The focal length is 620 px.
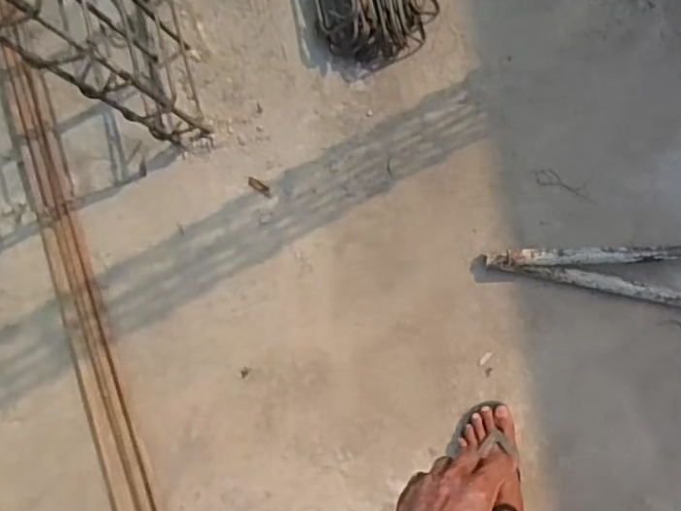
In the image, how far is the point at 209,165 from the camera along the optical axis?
130.8cm

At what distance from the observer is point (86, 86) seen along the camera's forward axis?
41.39 inches

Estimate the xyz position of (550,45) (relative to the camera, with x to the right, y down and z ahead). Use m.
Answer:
(0.430, -0.432, 1.186)

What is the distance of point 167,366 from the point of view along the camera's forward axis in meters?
1.278

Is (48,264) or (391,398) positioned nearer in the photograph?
(391,398)

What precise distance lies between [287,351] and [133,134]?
567 mm

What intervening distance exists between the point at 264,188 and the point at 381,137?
0.827ft

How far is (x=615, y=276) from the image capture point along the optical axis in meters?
1.069

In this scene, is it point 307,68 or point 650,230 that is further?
point 307,68

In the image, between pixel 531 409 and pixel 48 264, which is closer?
pixel 531 409

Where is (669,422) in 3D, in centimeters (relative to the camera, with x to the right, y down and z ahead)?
(60.0, 30.9, 106.2)

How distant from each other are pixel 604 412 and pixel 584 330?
0.155 metres

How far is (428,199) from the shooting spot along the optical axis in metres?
1.210

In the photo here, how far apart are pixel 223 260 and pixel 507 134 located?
61.3cm

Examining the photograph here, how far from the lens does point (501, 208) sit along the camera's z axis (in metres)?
1.176

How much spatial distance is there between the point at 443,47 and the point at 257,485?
2.988ft

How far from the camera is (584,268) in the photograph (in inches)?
42.60

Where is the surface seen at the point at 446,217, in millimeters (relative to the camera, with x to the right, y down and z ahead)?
(211, -74, 1198)

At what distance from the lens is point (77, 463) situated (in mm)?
1364

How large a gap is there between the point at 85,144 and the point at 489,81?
0.844 m

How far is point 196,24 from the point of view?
4.450ft
